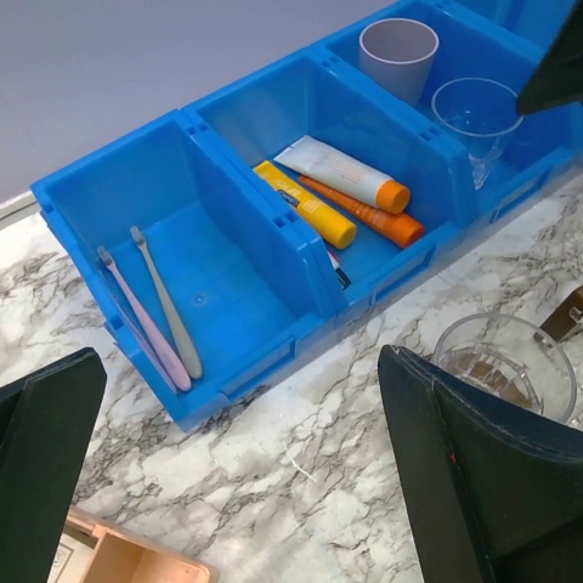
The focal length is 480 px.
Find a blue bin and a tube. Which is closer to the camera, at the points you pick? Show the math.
Blue bin: pixel (262, 303), depth ≈ 45.3 cm
Tube: pixel (313, 158), depth ≈ 51.2 cm
Compare the depths: 45.3 < 51.2
Closer to the camera: blue bin
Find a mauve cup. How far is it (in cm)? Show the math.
Location: (397, 47)
Edge pixels: (360, 42), (429, 68)
Apparent size = sqrt((429 - 360)^2 + (68 - 42)^2) = 74 px
Physical size ≈ 7.8 cm
Distance = focal length * physical size / apparent size = 480 * 7.8 / 74 = 50.6 cm
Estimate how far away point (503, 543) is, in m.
0.076
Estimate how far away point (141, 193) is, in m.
0.473
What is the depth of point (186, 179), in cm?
49.2
